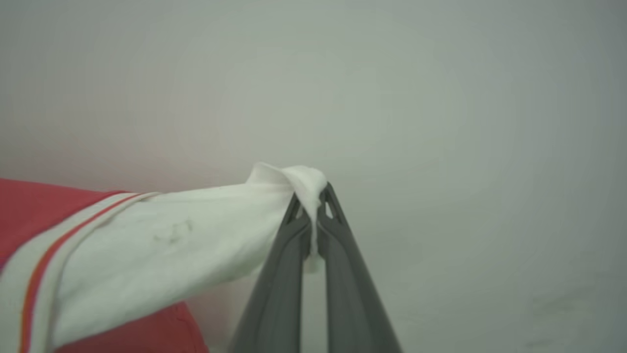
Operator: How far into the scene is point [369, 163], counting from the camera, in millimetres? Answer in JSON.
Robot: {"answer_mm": 237}
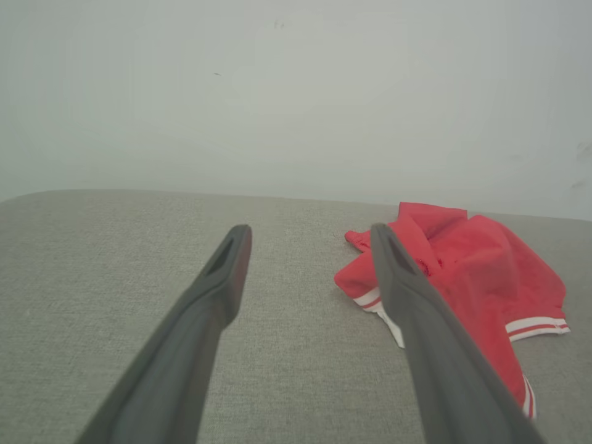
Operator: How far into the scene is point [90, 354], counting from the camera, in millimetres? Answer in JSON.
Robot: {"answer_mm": 229}
